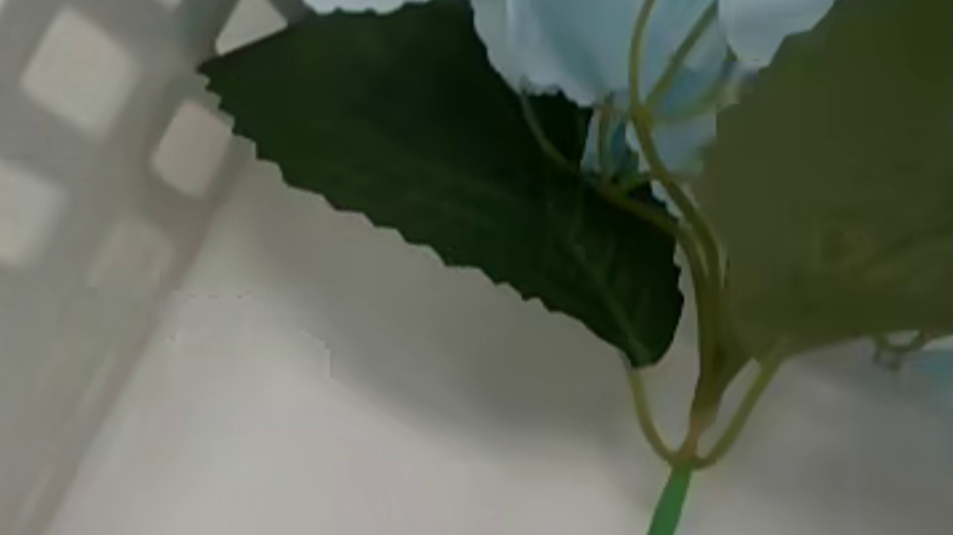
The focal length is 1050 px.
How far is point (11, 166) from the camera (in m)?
0.16
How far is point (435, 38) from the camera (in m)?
0.18
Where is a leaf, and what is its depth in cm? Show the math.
Pixel: (413, 123)
Edge pixels: (273, 37), (667, 243)
Size in the image = √((667 − 273)² + (243 − 37)²) = 445 px
Real size ≈ 8.1 cm
Depth = focal length × real size / size in the image = 1050 × 8.1 / 445 = 19.1 cm
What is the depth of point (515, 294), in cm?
21.7
